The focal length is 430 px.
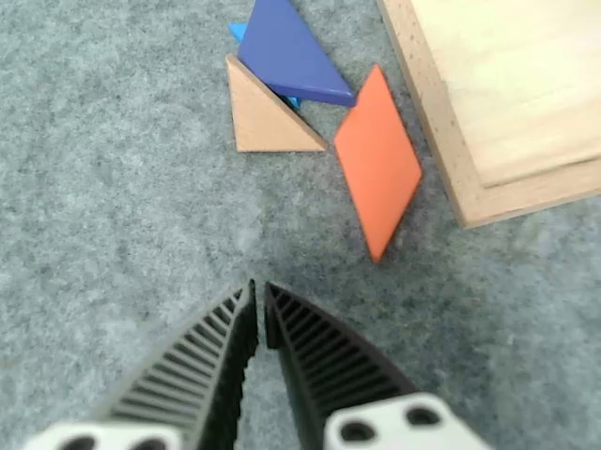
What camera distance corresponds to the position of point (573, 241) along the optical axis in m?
0.131

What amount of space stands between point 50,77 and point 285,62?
97 mm

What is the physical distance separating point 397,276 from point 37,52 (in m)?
0.169

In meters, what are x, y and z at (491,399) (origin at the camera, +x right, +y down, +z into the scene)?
(0.059, 0.053, 0.126)

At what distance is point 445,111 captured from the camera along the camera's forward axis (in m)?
0.141

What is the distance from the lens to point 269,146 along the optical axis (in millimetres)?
149

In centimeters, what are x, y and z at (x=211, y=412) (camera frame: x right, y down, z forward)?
(-1.5, 3.7, 8.2)

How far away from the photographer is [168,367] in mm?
92

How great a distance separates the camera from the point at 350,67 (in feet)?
0.530

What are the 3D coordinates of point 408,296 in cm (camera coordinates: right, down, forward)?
(3.7, 2.4, 13.6)

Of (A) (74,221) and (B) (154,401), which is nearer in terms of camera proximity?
(B) (154,401)

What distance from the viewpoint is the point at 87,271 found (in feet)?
0.495

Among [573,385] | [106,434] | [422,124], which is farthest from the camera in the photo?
[422,124]

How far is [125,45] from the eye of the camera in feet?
0.572

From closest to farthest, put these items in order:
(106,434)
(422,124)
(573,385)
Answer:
(106,434), (573,385), (422,124)

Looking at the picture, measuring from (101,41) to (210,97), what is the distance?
55 millimetres

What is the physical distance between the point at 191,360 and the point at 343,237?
6.9 cm

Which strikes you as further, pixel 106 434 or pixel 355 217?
pixel 355 217

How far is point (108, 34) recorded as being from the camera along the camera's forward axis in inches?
6.95

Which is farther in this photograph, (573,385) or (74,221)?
(74,221)

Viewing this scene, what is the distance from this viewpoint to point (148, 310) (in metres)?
0.145

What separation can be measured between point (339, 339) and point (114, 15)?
0.163 m

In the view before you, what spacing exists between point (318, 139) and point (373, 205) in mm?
31
